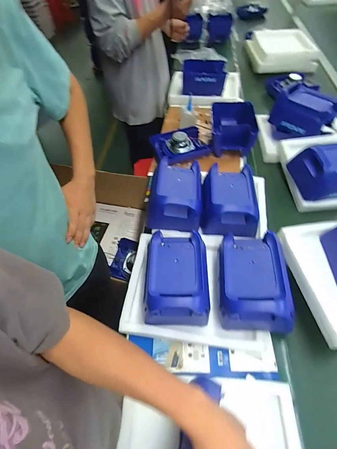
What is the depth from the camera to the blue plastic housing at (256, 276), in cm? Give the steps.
Edges: (269, 231), (270, 332)
Real size parallel to the image plane ≈ 24.6 cm
Size in pixels = √((270 − 269)² + (332 − 231)²) = 101 px
Focal length ≈ 250 px
Distance = focal length × real size ÷ size in pixels = 250 × 24.6 ÷ 101 = 60.9 cm
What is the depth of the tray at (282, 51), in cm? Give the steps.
Edges: (246, 52), (319, 50)
Real size parallel to the image plane ≈ 41.6 cm
Size in pixels = √((319 − 246)² + (52 − 50)²) = 73 px
Distance = focal length × real size ÷ size in pixels = 250 × 41.6 ÷ 73 = 142.5 cm
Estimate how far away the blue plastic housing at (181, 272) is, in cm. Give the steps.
Edges: (193, 231), (193, 325)
Real size parallel to the image plane ≈ 24.1 cm
Size in pixels = 325 − 231 = 94 px
Distance = focal length × real size ÷ size in pixels = 250 × 24.1 ÷ 94 = 64.1 cm
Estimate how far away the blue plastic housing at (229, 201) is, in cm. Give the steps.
Edges: (245, 165), (245, 237)
Real size parallel to the image plane ≈ 22.2 cm
Size in pixels = 237 − 165 = 72 px
Distance = focal length × real size ÷ size in pixels = 250 × 22.2 ÷ 72 = 77.1 cm
